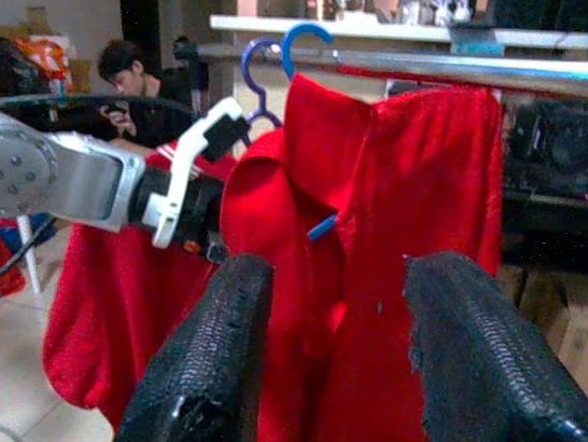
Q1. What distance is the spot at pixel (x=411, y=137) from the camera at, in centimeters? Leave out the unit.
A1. 34.5

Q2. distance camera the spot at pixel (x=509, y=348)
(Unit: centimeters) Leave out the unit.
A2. 6.2

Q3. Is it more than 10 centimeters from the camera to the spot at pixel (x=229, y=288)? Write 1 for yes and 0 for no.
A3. 0

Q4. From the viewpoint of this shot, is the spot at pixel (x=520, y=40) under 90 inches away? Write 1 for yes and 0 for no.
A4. 1

